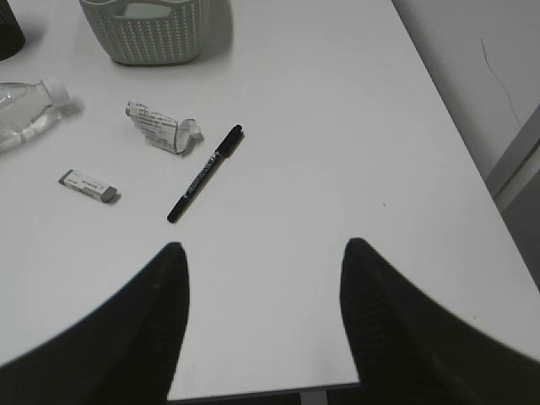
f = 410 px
How far does the hand need to go straight ahead to be even with the black pen, in cm?
31.5
How far is the black pen displaced sideways from the gripper fingers, in cm? Count right as positive.
-4.0
